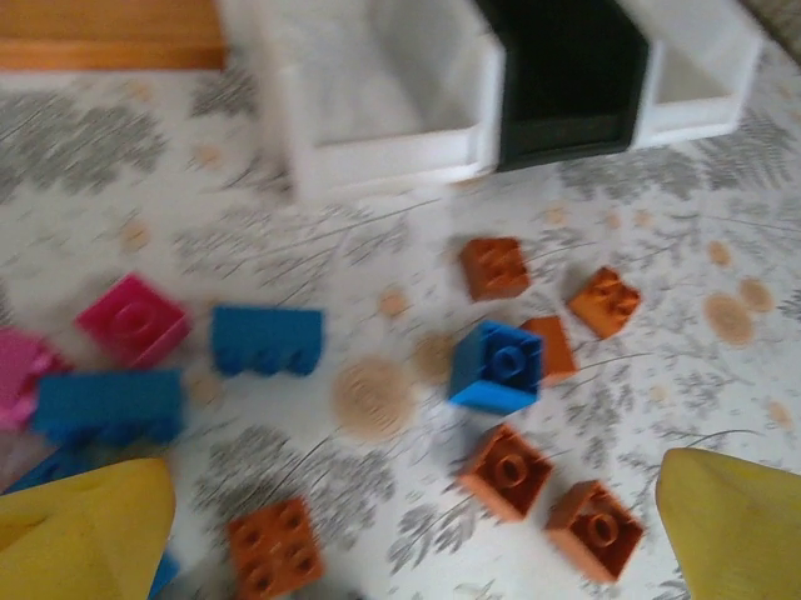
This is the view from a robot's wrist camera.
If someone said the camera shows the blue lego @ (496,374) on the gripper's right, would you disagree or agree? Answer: agree
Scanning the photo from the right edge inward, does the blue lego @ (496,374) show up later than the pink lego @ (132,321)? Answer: no
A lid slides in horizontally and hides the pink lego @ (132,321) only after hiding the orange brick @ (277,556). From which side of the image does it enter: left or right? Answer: right
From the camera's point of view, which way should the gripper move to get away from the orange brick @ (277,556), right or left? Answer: right
